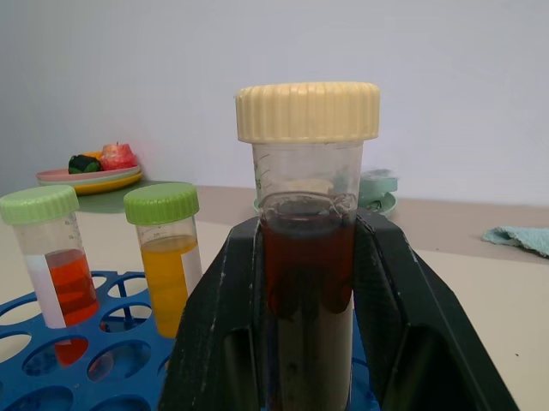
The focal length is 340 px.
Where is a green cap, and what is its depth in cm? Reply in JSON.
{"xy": [157, 205], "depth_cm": 15.2}
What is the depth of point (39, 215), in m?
0.166
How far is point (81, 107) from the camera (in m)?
0.817
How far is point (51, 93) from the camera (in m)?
0.840
